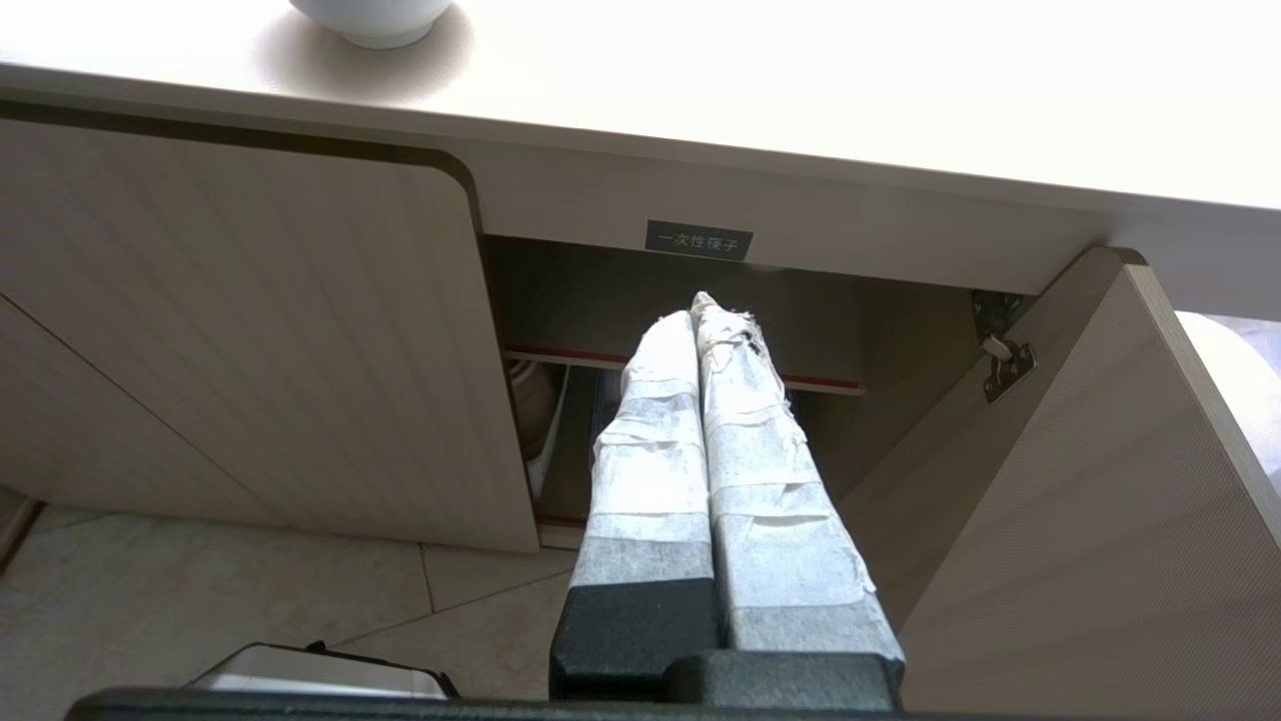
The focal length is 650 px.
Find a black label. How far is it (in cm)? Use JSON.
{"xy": [700, 239], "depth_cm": 42.5}
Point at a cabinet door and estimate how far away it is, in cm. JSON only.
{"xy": [1082, 500], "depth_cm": 41.4}
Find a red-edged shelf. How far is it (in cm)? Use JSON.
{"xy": [571, 358], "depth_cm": 76.5}
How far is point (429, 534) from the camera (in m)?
1.032
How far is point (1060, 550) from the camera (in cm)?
43.3
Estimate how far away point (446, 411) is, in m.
0.631
